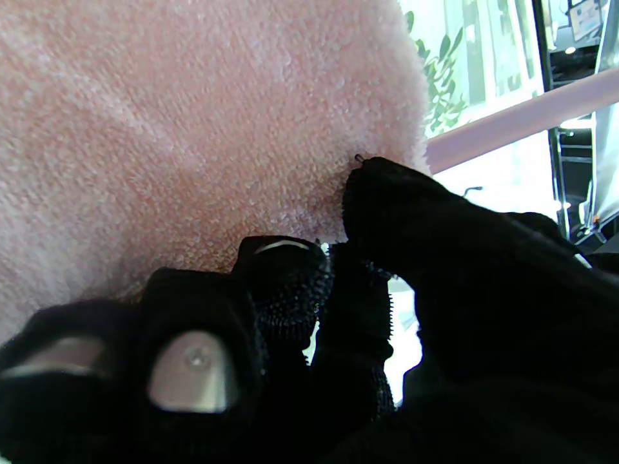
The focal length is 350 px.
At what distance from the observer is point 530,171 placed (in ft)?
2.912

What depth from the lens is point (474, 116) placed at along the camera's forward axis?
767 mm

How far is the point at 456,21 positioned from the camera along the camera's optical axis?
69.1cm

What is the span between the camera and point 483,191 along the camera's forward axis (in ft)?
2.772

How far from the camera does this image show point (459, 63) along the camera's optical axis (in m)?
0.717

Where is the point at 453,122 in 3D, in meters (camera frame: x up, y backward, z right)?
(0.219, -0.752, 0.283)

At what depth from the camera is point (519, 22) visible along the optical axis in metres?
0.769

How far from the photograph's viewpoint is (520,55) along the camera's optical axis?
0.789 metres

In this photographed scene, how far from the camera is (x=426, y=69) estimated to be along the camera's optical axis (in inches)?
27.13

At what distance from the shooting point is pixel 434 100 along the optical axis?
71.5cm
